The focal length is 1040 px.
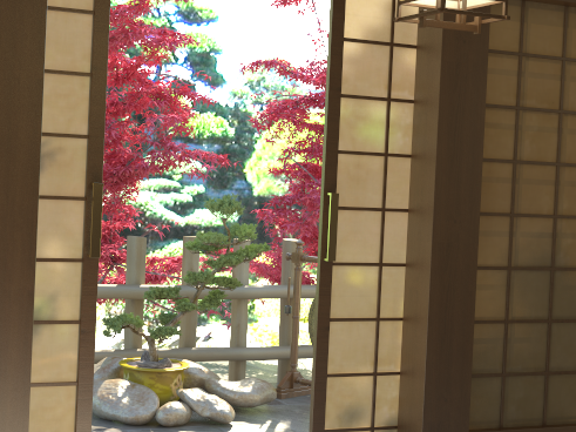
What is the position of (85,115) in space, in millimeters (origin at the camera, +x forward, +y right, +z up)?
(4120, -814, 404)

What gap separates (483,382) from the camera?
4.99 metres

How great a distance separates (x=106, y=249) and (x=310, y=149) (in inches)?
91.6

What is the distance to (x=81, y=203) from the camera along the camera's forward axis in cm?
413

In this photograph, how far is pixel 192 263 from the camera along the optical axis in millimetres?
7169

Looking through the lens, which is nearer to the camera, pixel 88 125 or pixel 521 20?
pixel 88 125

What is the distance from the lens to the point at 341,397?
4.76 meters

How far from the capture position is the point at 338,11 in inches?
183

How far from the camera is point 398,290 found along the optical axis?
16.0ft

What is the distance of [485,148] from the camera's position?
493cm

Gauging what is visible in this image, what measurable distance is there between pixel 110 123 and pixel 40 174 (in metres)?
3.25

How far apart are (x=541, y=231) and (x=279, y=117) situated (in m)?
5.15

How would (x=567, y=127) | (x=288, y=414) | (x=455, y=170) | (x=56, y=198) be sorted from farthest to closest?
(x=288, y=414)
(x=567, y=127)
(x=455, y=170)
(x=56, y=198)

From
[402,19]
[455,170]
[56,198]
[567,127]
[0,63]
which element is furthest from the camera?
[567,127]

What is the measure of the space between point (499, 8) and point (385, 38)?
57 cm

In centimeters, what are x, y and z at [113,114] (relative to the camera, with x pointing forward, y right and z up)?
(786, -133, 78)

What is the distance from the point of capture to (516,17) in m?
4.97

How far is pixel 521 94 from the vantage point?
16.4 feet

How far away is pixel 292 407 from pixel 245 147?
15.8 feet

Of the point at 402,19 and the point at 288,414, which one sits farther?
the point at 288,414

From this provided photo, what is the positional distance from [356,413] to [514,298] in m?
0.94

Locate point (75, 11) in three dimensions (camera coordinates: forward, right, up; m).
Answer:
(4.07, -0.84, 0.82)

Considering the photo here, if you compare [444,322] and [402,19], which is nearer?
[402,19]
